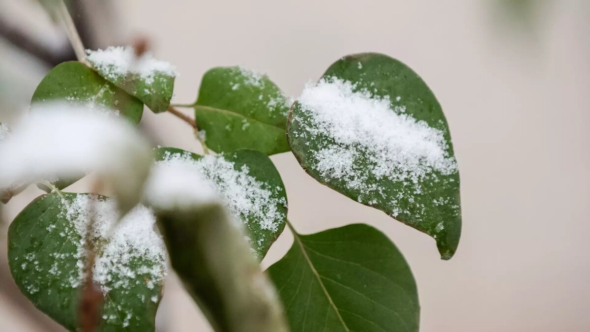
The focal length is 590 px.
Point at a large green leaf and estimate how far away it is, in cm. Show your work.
Location: (392, 163)
Opposite edges: (322, 76), (459, 237)
Apparent span = √((459 - 322)² + (237 - 76)²) = 211 px
Real span ≈ 5.2 cm
Depth = focal length × real span / apparent span = 590 × 5.2 / 211 = 14.5 cm
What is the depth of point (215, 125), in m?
0.175
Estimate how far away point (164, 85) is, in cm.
15.9
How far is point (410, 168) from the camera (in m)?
0.144
